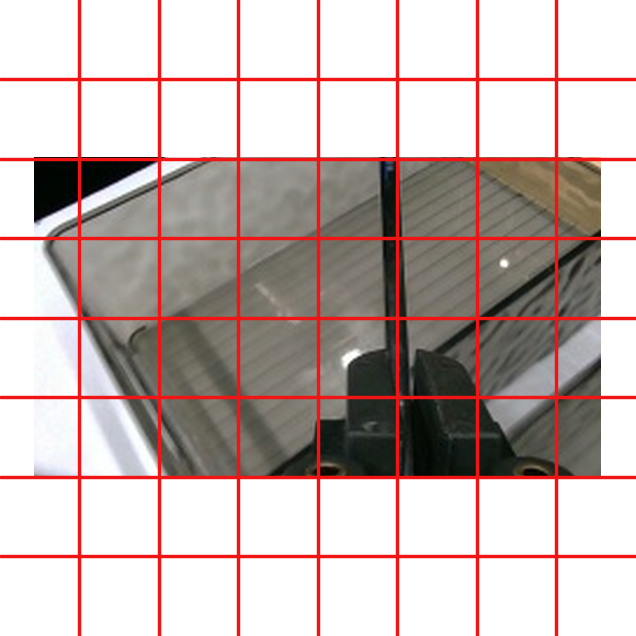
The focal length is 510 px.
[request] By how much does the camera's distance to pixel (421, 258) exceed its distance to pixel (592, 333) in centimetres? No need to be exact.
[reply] 5
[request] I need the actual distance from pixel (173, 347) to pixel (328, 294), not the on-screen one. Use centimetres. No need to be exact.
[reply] 9
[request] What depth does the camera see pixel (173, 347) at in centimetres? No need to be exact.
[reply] 28
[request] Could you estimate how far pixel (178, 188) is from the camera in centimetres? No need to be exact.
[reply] 25
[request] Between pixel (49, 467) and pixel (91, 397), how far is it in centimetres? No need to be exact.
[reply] 4
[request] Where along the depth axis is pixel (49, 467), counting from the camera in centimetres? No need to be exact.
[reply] 25
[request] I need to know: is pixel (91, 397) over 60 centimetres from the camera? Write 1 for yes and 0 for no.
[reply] 0
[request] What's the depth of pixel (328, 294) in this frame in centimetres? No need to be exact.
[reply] 29
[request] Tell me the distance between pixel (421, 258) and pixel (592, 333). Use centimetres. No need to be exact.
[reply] 10
